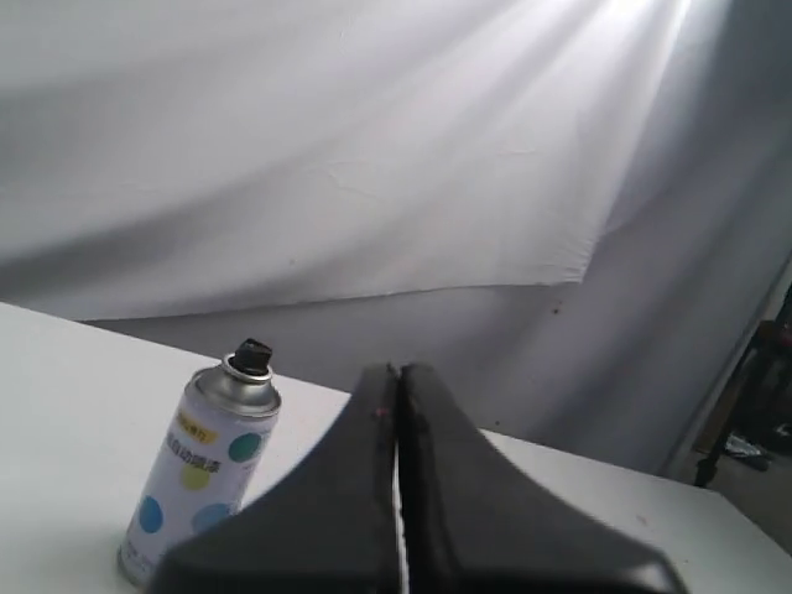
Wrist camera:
One statement says the black nozzle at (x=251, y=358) is right of the image centre; another says it is left. Which should be rejected, the second or the first?
The first
If this image is rotated 90 degrees clockwise, would the black nozzle end up above or below the gripper?
Above
